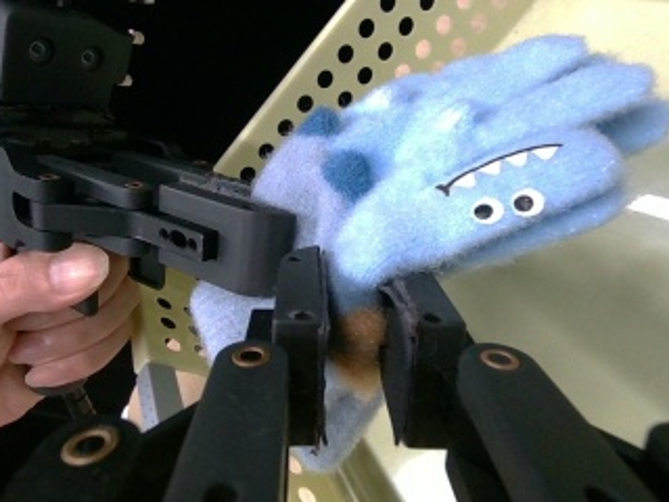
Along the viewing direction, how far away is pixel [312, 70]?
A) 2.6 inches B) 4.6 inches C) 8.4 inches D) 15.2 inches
C)
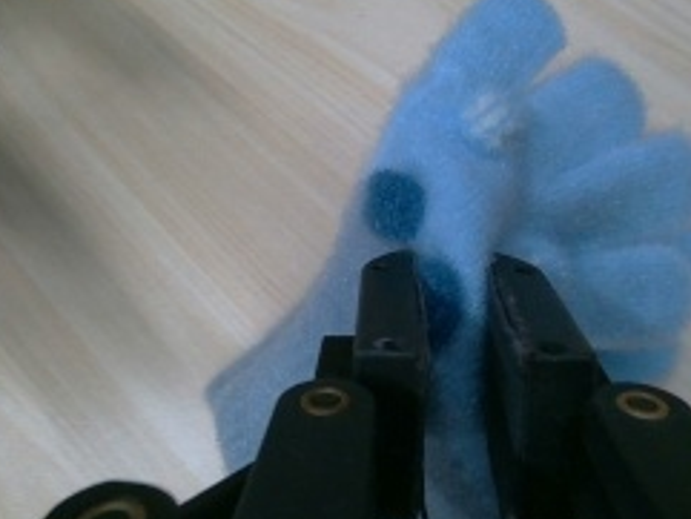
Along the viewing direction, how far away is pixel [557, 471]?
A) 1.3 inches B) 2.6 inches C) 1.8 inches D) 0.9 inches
B)
